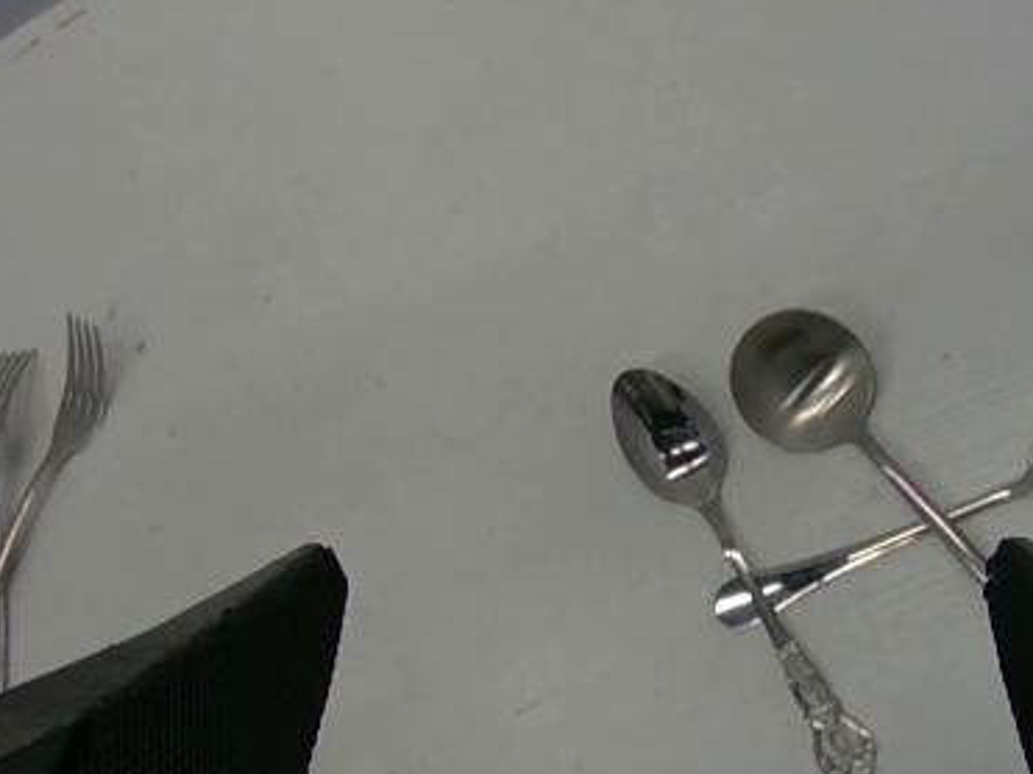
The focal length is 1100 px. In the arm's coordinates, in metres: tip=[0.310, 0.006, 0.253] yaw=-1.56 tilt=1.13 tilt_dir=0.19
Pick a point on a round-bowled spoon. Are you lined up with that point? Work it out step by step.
Round-bowled spoon: pixel (800, 371)
Spot straight below the gripper: (913, 610)
Offset right in the image ≈ -0.031 m
Offset up in the image ≈ 0.078 m
Image right, in the arm's axes = (cos(yaw), sin(yaw)) = (cos(-1.56), sin(-1.56)) = (0.011, -1.000)
Image up, in the arm's axes = (-sin(yaw), cos(yaw)) = (1.000, 0.011)
Move = offset right × image right + offset up × image up = -0.031 × (0.011, -1.000) + 0.078 × (1.000, 0.011) = (0.078, 0.032) m
Goal = tip + move = (0.310, 0.006) + (0.078, 0.032) = (0.388, 0.038) m
Length of the move = √(0.078² + 0.032²) = 0.084 m
Lined up (within 0.02 m)? 0.084 ≥ 0.02, so no
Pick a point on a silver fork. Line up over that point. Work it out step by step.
Silver fork: pixel (82, 413)
Spot straight below the gripper: (913, 610)
Offset right in the image ≈ -0.373 m
Offset up in the image ≈ 0.091 m
Image right, in the arm's axes = (cos(yaw), sin(yaw)) = (cos(-1.56), sin(-1.56)) = (0.011, -1.000)
Image up, in the arm's axes = (-sin(yaw), cos(yaw)) = (1.000, 0.011)
Move = offset right × image right + offset up × image up = -0.373 × (0.011, -1.000) + 0.091 × (1.000, 0.011) = (0.087, 0.374) m
Goal = tip + move = (0.310, 0.006) + (0.087, 0.374) = (0.397, 0.380) m
Length of the move = √(0.087² + 0.374²) = 0.384 m
Lined up to begin with (within 0.02 m)? 0.384 ≥ 0.02, so no
